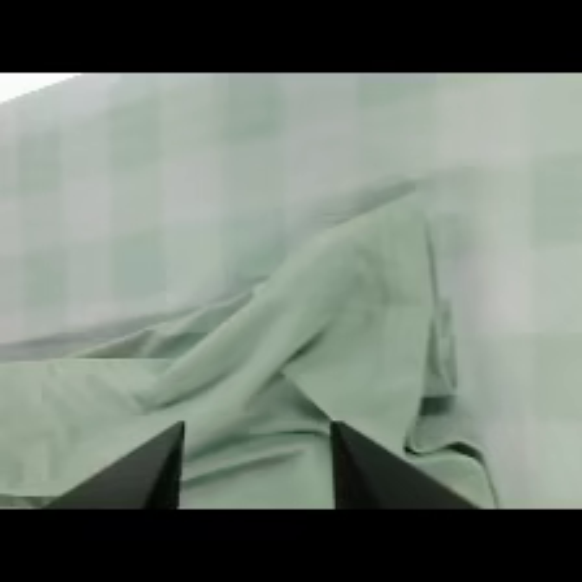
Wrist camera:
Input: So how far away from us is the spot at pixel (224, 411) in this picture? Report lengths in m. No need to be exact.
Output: About 0.33m from the camera.
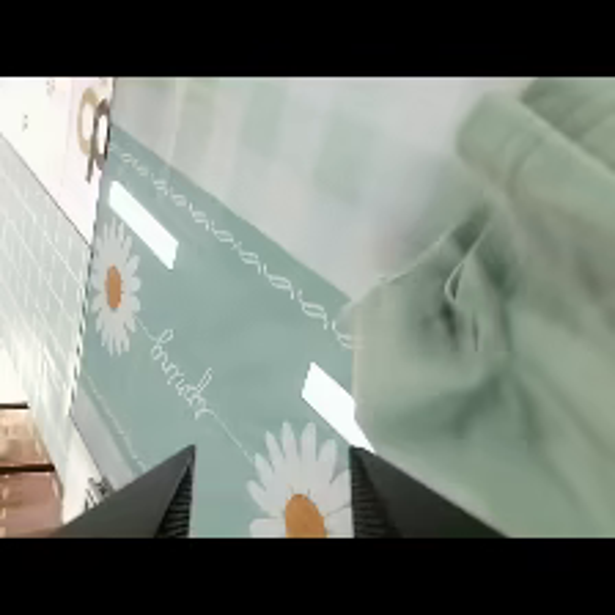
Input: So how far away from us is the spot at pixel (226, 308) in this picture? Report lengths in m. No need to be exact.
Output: About 0.43m from the camera.
